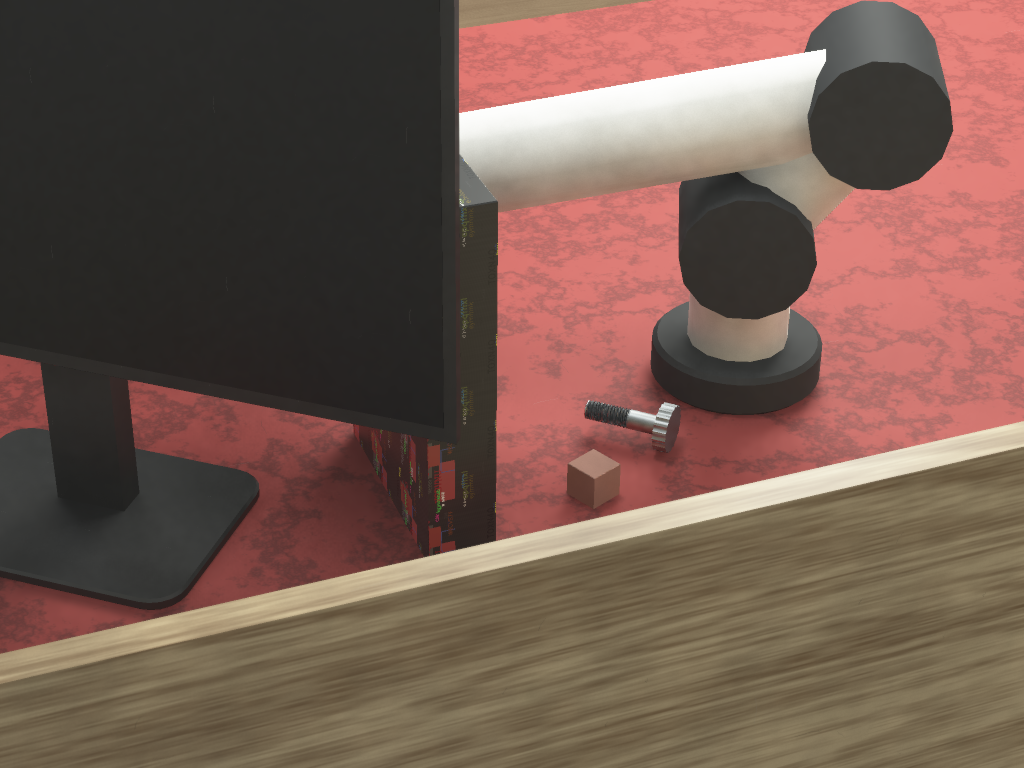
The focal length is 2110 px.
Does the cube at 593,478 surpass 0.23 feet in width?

no

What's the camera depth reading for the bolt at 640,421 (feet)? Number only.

5.4

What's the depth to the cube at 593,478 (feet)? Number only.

5.2

